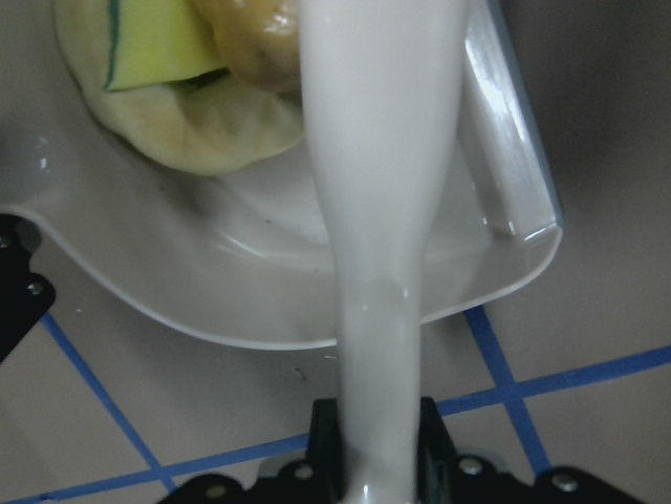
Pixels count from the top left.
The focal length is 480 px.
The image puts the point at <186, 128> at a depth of 16 cm.
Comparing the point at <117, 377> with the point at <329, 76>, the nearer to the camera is the point at <329, 76>.
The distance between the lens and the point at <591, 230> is 20 cm.
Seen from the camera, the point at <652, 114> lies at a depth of 18 cm.
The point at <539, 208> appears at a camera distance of 20 cm.
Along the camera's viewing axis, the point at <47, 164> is 17 cm out.
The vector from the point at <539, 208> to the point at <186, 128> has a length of 14 cm.
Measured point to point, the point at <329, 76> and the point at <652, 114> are 14 cm apart.
